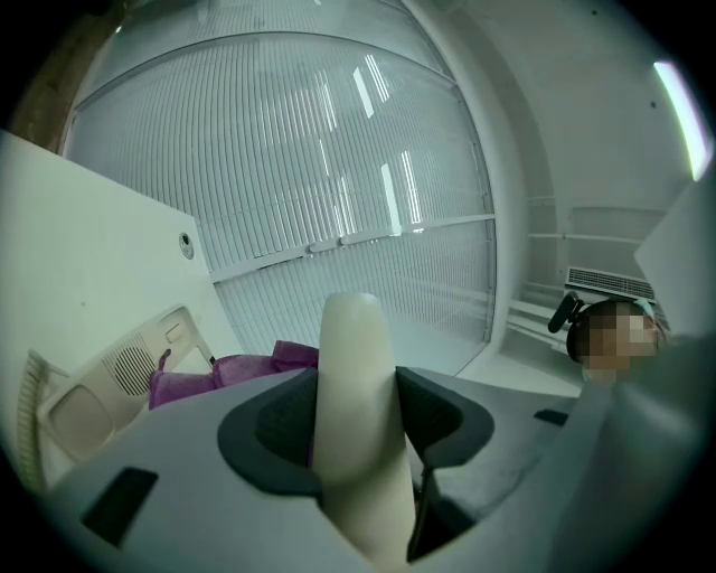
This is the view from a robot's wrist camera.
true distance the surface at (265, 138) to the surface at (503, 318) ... 206.9 cm.
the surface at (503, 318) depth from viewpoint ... 130.7 cm.
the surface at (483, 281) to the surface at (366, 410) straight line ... 136.5 cm.
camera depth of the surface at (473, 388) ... 6.5 cm.
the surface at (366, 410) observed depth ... 8.7 cm.
